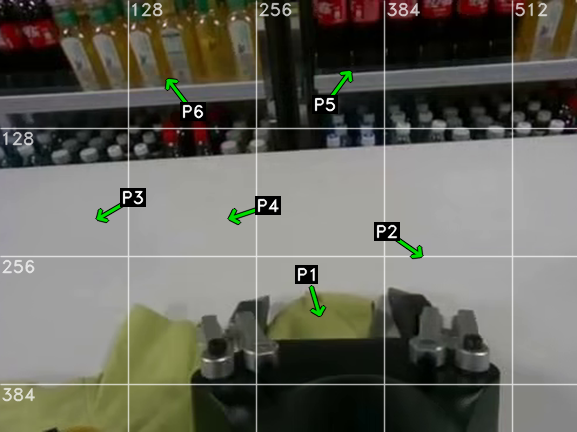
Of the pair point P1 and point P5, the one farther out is point P5.
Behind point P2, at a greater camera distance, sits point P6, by 25.3 inches.
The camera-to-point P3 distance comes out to 13.3 inches.
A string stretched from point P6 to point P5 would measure 15.9 inches.
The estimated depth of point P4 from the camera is 12.5 inches.
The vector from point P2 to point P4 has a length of 5.9 inches.
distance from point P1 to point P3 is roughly 8.6 inches
